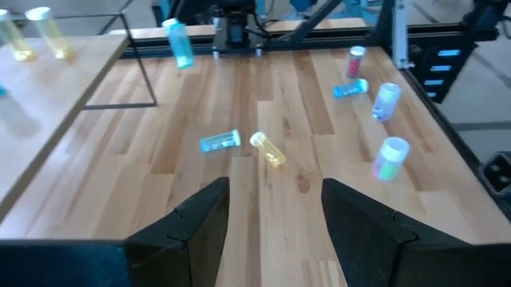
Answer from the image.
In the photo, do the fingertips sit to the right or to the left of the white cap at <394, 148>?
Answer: Left.
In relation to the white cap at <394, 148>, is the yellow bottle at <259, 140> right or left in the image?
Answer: Left.
